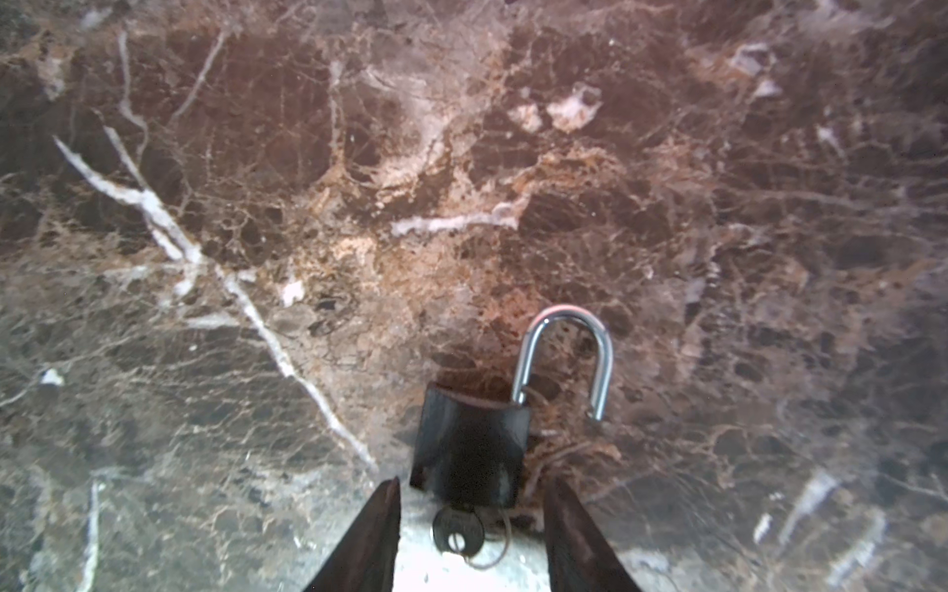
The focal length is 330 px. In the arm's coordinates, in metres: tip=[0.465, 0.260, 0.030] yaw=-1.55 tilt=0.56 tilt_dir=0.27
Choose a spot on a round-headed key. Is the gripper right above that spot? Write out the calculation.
Round-headed key: at (458, 531)
Spot straight below the gripper: (467, 493)
Offset right in the image ≈ -0.003 m
Offset up in the image ≈ -0.014 m
Image right, in the arm's axes = (cos(yaw), sin(yaw)) = (cos(-1.55), sin(-1.55)) = (0.021, -1.000)
Image up, in the arm's axes = (-sin(yaw), cos(yaw)) = (1.000, 0.021)
Move = offset right × image right + offset up × image up = -0.003 × (0.021, -1.000) + (-0.014) × (1.000, 0.021) = (-0.014, 0.003) m
Goal = tip + move = (0.465, 0.260) + (-0.014, 0.003) = (0.451, 0.263) m
Distance to move = √((-0.014)² + 0.003²) = 0.014 m
Lined up (within 0.02 m)? 0.014 < 0.02, so yes
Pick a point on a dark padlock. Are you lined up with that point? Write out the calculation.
Dark padlock: at (469, 445)
Spot straight below the gripper: (467, 493)
Offset right in the image ≈ 0.001 m
Offset up in the image ≈ 0.012 m
Image right, in the arm's axes = (cos(yaw), sin(yaw)) = (cos(-1.55), sin(-1.55)) = (0.021, -1.000)
Image up, in the arm's axes = (-sin(yaw), cos(yaw)) = (1.000, 0.021)
Move = offset right × image right + offset up × image up = 0.001 × (0.021, -1.000) + 0.012 × (1.000, 0.021) = (0.012, -0.001) m
Goal = tip + move = (0.465, 0.260) + (0.012, -0.001) = (0.477, 0.259) m
Distance to move = √(0.012² + (-0.001)²) = 0.012 m
Lined up (within 0.02 m)? 0.012 < 0.02, so yes
